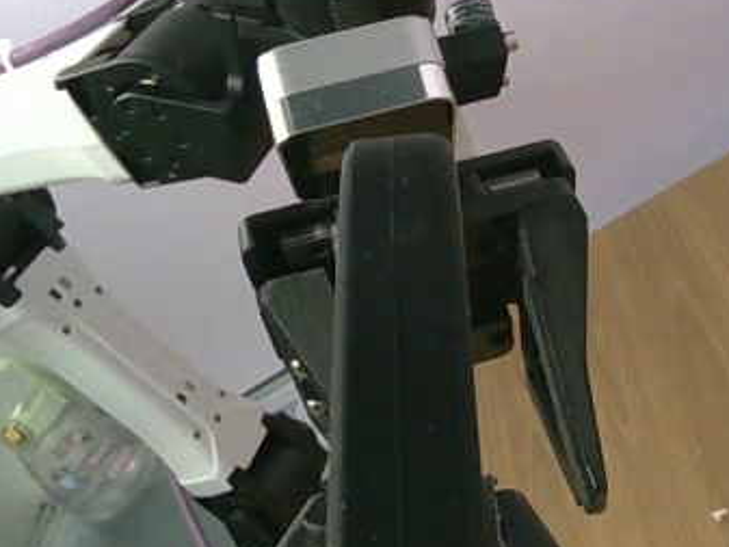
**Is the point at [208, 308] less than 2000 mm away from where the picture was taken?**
yes

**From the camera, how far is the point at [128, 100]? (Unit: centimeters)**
33.5 cm, roughly.

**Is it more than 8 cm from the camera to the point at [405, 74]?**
yes

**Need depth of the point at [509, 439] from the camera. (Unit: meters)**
0.665 m, roughly.

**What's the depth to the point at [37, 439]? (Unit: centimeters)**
Somewhere near 93.6 cm.

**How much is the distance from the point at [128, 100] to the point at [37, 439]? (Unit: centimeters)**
I get 69.9 cm.

